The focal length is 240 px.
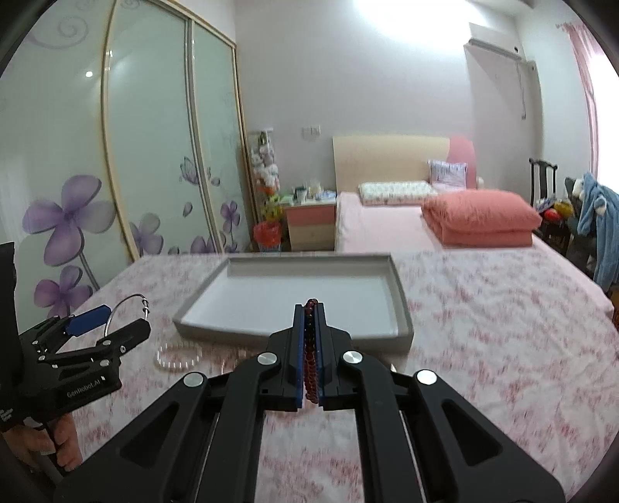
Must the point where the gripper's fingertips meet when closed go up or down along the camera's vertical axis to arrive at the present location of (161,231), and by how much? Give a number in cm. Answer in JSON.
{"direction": "up", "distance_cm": 14.7}

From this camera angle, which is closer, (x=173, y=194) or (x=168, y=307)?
(x=168, y=307)

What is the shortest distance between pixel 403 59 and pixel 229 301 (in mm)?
2587

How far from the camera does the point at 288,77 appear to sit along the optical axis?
1.90 m

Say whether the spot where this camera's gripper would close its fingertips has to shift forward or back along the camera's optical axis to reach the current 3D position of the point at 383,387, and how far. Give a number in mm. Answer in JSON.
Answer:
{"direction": "back", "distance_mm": 67}

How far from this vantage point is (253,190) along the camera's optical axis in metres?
2.34

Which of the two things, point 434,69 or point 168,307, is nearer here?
point 168,307

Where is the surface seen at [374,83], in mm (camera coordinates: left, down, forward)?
(-629, -1616, 1830)

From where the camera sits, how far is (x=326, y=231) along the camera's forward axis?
214.8 cm

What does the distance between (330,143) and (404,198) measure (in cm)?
91.0

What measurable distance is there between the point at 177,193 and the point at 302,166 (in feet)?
4.34

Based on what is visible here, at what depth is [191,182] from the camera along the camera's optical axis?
1.44 metres

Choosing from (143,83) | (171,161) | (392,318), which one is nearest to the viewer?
(392,318)

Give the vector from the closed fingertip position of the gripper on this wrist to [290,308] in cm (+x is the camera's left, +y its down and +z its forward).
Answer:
(3.0, 5.3, 23.4)

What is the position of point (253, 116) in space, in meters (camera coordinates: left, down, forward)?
(0.565, -1.371, 2.107)

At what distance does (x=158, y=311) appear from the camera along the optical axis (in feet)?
1.22

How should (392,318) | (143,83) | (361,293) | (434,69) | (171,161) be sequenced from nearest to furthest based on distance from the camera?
(392,318) < (361,293) < (143,83) < (171,161) < (434,69)

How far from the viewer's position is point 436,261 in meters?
0.44

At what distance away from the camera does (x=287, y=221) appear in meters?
2.30

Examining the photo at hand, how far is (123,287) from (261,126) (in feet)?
7.08

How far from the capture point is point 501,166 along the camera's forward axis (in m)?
1.90

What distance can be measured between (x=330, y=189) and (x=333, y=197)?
8.81 inches

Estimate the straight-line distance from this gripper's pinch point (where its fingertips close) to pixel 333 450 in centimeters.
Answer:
14.9

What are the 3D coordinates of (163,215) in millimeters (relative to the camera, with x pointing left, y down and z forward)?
(840, -204, 1184)

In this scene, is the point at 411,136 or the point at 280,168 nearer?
the point at 411,136

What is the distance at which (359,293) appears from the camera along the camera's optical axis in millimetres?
379

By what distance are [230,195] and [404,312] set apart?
1967mm
